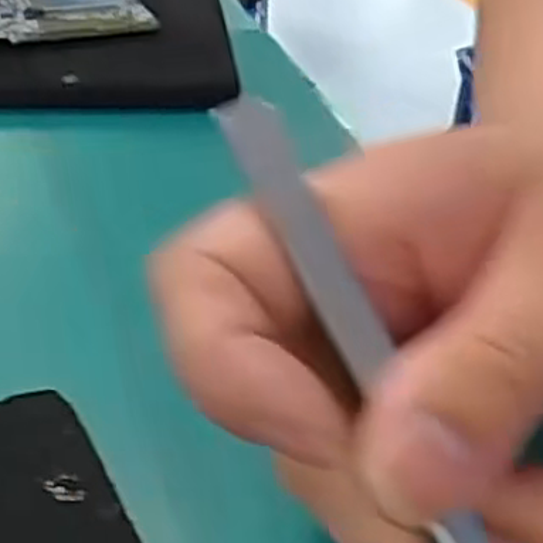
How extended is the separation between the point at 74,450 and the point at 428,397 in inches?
4.16

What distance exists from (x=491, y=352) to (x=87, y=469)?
4.28 inches

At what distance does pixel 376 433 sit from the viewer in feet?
0.475

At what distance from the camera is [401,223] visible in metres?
0.165

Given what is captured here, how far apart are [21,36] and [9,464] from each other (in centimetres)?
23.3

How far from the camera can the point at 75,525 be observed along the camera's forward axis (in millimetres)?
205

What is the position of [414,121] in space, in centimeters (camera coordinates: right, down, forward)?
(36.9, -39.0, 253.1)

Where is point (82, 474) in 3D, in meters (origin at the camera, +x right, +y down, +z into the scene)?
(-0.044, 0.048, 0.217)

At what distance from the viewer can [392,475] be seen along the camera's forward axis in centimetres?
14.2

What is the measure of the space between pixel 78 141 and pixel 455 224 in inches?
9.05

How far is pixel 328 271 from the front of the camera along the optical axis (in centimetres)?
16.0

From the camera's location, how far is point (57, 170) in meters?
0.359

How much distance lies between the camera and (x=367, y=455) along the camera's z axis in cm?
14.3

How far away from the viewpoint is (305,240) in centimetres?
16.2

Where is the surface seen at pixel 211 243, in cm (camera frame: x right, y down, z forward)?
(-1.0, -0.5, 15.6)

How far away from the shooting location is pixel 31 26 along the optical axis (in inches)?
15.82
